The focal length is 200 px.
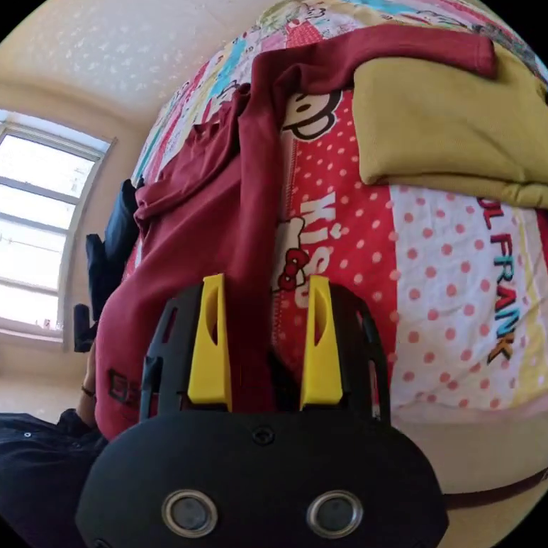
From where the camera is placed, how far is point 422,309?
125 mm

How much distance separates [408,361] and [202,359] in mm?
145

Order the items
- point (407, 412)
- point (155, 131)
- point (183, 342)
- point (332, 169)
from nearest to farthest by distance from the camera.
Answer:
point (183, 342) → point (407, 412) → point (332, 169) → point (155, 131)

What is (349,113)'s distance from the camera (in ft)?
0.63

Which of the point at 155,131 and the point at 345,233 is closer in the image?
the point at 345,233

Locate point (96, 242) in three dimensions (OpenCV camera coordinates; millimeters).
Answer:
(-835, -161, 705)

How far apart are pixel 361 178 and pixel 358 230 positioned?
55 millimetres

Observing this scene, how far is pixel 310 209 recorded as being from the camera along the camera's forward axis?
19.7 cm

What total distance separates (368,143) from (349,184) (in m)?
0.04

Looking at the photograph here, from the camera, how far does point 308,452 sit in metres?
0.04

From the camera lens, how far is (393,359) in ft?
0.42

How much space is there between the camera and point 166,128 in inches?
34.24

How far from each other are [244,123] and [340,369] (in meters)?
0.30

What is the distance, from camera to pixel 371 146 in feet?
0.49

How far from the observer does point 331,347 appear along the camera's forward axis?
0.07m

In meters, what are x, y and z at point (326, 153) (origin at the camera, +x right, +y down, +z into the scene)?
(0.061, -0.138, 0.200)

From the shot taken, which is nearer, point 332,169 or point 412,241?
point 412,241

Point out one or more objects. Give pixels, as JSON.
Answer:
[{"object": "window", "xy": [15, 218]}]
